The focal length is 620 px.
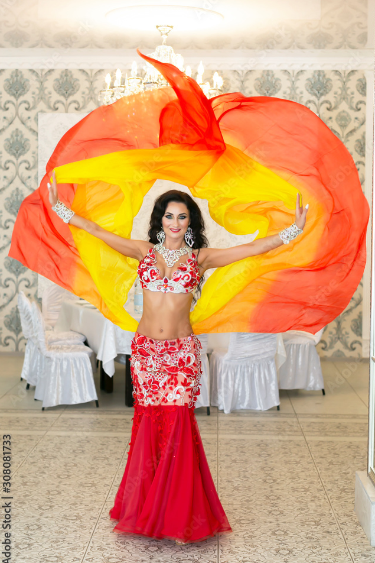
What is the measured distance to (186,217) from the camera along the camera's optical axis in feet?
10.5

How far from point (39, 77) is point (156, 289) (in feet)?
17.5

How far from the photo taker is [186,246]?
10.7 ft

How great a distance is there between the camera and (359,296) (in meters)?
7.58

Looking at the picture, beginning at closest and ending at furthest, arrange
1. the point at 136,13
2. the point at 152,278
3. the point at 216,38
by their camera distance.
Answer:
the point at 152,278
the point at 136,13
the point at 216,38

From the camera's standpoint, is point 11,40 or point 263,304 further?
point 11,40

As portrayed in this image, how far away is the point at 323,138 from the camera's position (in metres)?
3.12

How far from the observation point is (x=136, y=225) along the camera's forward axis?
25.2 feet

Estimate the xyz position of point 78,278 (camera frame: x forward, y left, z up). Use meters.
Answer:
(3.44, 0.61, 0.02)

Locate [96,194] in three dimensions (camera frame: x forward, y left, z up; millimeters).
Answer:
(3359, 496, 472)

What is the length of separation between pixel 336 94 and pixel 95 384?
14.6ft

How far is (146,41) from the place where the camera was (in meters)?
6.73

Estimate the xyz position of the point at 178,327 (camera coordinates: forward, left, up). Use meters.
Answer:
(3.21, 0.05, -0.24)

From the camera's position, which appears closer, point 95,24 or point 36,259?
point 36,259

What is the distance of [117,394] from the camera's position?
6.19 meters

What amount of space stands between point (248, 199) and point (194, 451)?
1331 mm

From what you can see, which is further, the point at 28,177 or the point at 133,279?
the point at 28,177

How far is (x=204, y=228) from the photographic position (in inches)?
130

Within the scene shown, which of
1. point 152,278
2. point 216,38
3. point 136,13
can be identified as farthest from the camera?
point 216,38

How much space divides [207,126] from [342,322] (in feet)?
17.0

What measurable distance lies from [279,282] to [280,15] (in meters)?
3.50

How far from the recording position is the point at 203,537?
311 cm

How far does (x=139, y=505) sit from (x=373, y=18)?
4.72 m
